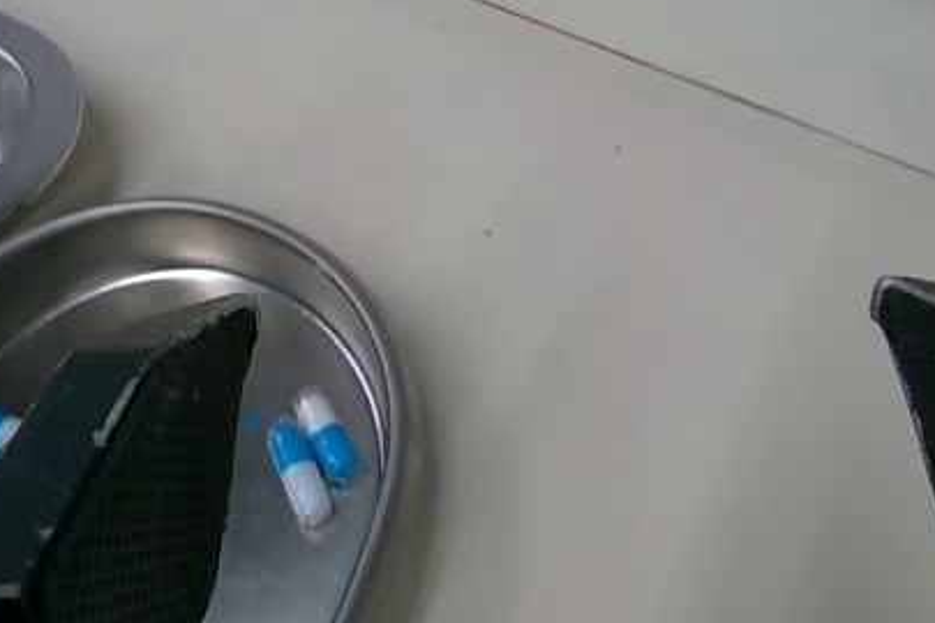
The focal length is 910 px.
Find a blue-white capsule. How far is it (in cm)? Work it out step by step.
Location: (335, 453)
Edges: (303, 389), (349, 480)
Size in the image = √((349 - 303)² + (480 - 389)²) = 102 px
Actual size ≈ 2.2 cm
Distance = focal length × actual size / size in the image = 910 × 2.2 / 102 = 19.6 cm
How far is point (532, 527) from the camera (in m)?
0.176
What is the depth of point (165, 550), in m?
0.073
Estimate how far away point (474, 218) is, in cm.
22.6
